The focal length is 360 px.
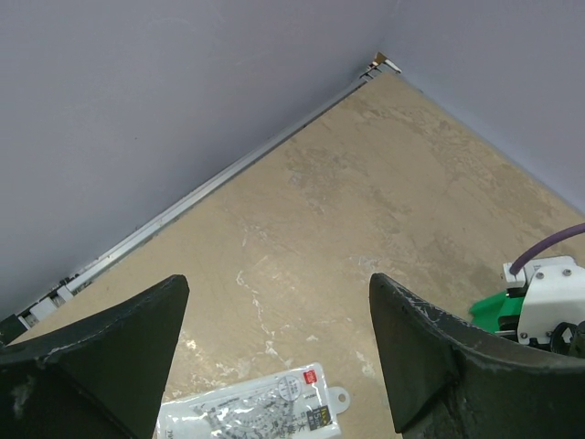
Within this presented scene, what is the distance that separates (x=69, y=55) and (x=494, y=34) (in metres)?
0.572

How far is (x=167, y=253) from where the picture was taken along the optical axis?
421 millimetres

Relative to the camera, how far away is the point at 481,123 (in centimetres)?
63.1

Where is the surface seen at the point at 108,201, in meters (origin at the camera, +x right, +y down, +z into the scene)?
(-0.212, -0.024, 0.397)

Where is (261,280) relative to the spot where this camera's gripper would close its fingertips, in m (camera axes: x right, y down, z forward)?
(-0.034, 0.044, 0.280)

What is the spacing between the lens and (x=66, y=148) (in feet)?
1.030

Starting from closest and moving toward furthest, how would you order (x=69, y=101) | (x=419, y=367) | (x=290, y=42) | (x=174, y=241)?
1. (x=419, y=367)
2. (x=69, y=101)
3. (x=174, y=241)
4. (x=290, y=42)

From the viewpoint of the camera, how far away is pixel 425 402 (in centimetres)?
8.7

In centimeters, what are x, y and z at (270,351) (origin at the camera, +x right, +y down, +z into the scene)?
(-3.0, 14.2, 39.1)

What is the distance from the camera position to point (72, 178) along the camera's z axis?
339mm

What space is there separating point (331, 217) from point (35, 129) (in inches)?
13.25

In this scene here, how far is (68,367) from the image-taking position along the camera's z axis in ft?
0.223

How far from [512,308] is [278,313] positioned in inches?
9.65

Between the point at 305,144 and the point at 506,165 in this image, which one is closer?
the point at 305,144

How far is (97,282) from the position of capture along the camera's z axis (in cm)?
39.2

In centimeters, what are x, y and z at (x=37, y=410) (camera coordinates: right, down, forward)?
(-4.4, 3.2, 6.0)

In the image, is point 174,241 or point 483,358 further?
point 174,241

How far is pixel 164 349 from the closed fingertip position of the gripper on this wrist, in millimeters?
50

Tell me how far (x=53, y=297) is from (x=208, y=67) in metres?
0.310

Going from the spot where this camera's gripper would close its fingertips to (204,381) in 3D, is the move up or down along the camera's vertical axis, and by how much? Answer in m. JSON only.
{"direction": "down", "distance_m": 0.139}

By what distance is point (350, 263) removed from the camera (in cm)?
46.0

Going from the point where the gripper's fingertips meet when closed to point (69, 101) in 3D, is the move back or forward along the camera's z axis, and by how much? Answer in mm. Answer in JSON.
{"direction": "forward", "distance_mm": 140}

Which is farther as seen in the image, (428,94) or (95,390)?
(428,94)

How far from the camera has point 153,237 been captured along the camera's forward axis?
43.8 centimetres

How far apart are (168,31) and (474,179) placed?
48.9 cm

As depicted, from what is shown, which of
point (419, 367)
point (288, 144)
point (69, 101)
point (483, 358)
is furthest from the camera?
point (288, 144)

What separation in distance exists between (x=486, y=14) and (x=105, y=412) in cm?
66.2
